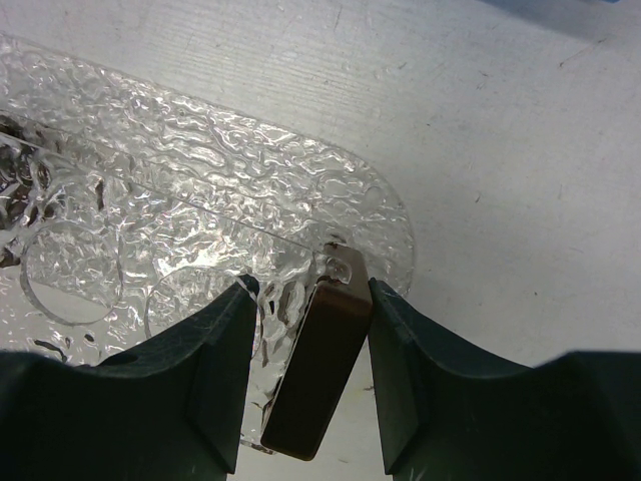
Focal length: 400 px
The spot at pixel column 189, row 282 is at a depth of 0.202 meters.
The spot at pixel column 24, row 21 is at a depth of 0.185 meters.
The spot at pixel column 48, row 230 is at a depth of 0.200 meters.
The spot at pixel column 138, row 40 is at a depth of 0.184 meters.
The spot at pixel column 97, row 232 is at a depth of 0.199 meters.
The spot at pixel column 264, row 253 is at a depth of 0.195 meters.
